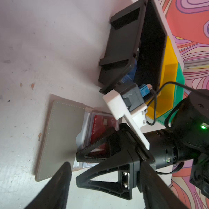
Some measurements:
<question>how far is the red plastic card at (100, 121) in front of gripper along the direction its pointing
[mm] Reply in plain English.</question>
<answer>The forward offset of the red plastic card at (100, 121) from the gripper's fingertips along the gripper's axis is 127 mm.</answer>
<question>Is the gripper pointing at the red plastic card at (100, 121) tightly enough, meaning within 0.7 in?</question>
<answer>No</answer>
